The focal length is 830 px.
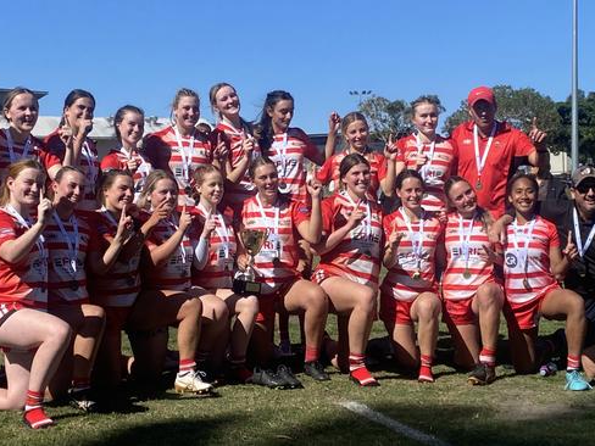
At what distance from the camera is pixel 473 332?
266 inches

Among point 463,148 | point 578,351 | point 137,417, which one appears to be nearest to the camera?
point 137,417

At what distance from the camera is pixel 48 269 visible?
546cm

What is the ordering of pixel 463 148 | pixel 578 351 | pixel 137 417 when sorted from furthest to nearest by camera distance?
pixel 463 148, pixel 578 351, pixel 137 417

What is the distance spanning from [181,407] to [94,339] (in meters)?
0.74

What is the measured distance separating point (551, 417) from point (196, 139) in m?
3.66

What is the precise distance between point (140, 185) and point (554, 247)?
3333 mm

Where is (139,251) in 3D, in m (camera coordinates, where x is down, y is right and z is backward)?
(0.21, -1.14, -5.90)

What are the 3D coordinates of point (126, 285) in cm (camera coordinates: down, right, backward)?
(46, -124, -595)

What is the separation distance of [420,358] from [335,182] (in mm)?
1687

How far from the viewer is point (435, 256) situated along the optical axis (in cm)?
694

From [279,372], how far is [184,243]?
4.01 ft

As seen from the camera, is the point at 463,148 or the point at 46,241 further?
the point at 463,148

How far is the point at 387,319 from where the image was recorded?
22.9 feet

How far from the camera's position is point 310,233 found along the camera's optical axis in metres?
6.47

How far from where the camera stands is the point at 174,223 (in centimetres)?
626

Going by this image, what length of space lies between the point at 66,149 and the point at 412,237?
2828mm

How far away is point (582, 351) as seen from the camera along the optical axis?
663cm

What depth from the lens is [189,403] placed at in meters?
5.65

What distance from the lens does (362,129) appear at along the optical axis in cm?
756

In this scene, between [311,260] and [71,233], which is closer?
[71,233]

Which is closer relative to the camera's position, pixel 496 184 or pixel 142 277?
pixel 142 277

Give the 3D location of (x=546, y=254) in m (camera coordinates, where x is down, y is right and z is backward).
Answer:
(0.25, 1.98, -6.66)
